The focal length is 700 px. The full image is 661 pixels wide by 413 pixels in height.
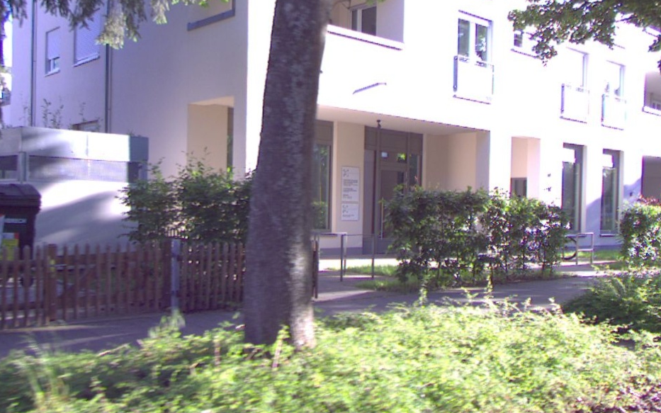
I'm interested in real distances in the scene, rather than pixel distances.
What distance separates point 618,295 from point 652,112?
2151cm

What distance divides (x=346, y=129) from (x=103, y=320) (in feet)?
42.4

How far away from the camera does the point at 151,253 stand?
8.03m

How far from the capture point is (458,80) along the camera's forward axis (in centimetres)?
1947

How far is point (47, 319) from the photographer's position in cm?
712

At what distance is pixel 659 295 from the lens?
9483mm

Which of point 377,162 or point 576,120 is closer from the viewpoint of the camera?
point 377,162

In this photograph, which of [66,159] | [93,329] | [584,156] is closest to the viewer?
[93,329]

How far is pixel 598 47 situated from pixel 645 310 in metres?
18.2

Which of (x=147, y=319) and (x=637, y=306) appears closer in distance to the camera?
(x=147, y=319)

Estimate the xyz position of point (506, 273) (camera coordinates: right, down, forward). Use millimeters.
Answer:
(3479, 1296, 14412)

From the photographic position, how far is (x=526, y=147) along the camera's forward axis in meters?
23.5

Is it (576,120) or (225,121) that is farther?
(576,120)

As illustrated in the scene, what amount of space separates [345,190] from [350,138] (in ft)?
4.64

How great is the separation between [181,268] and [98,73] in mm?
12594

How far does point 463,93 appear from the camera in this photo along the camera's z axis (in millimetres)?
19584

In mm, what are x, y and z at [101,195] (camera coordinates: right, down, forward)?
(-4270, -206, 12787)

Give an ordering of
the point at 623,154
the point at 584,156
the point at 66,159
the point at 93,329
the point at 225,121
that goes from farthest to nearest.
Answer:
1. the point at 623,154
2. the point at 584,156
3. the point at 225,121
4. the point at 66,159
5. the point at 93,329

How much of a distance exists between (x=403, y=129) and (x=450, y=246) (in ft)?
31.0

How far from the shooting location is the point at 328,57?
15.5 ft

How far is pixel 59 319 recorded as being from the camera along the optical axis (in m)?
7.35

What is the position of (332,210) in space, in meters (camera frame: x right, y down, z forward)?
(0.03, 0.09, 19.52)

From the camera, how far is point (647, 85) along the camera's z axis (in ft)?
109
